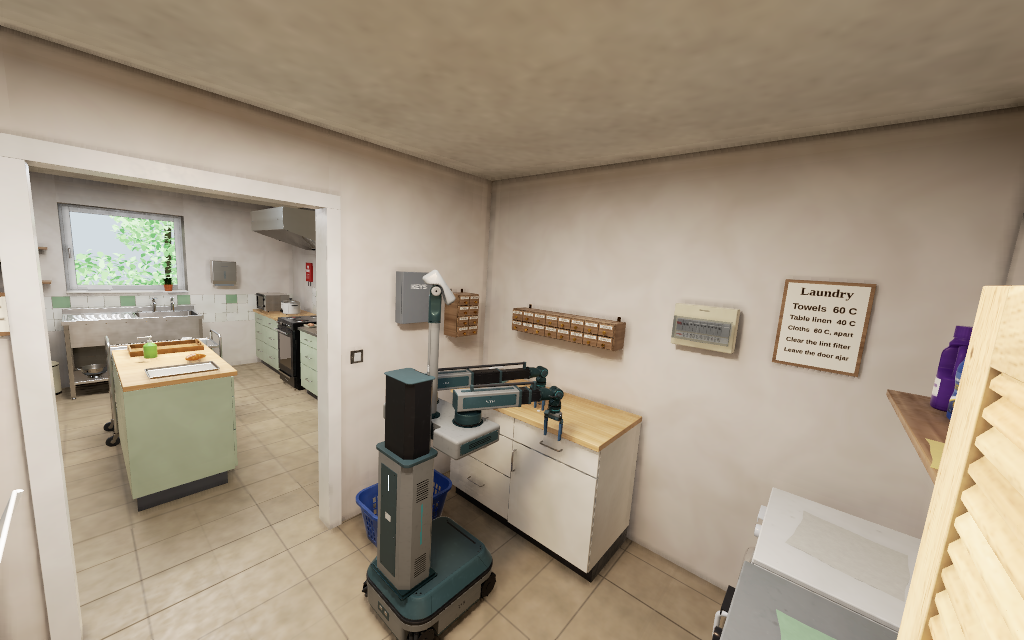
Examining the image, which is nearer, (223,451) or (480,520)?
(480,520)

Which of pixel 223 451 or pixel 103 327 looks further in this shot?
pixel 103 327

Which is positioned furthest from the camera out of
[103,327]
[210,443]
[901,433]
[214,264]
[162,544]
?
[214,264]

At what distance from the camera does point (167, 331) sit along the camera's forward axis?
4645mm

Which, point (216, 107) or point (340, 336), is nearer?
point (216, 107)

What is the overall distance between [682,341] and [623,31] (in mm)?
1576

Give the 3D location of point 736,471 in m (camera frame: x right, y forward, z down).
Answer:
(1.261, 2.064, 0.851)

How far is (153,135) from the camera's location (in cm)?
158.0

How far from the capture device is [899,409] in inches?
48.29

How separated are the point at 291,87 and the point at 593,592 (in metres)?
2.960

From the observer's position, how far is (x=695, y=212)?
2.112 meters

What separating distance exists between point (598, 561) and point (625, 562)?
0.255m

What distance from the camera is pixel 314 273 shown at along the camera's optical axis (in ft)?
18.415

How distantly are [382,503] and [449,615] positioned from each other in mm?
640

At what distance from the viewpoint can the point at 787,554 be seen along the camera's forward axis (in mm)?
1293

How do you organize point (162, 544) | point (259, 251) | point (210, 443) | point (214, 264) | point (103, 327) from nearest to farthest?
point (162, 544) < point (210, 443) < point (103, 327) < point (214, 264) < point (259, 251)

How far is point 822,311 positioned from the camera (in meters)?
1.766

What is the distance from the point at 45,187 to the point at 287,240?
2.367 metres

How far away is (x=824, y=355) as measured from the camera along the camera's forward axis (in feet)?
5.814

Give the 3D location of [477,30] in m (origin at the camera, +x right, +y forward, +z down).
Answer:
(-0.106, 1.131, -0.891)

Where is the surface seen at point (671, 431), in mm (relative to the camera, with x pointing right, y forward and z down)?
(991, 2283, 693)

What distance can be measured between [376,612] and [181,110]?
2.529 meters

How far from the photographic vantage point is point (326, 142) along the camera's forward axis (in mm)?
2100
